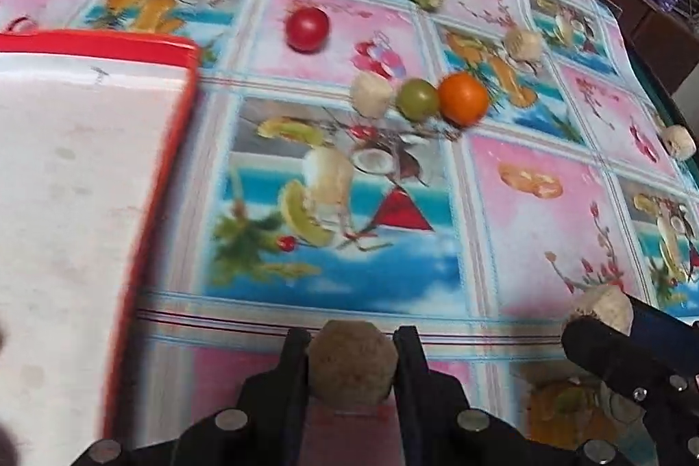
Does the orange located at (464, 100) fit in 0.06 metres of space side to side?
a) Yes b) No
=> a
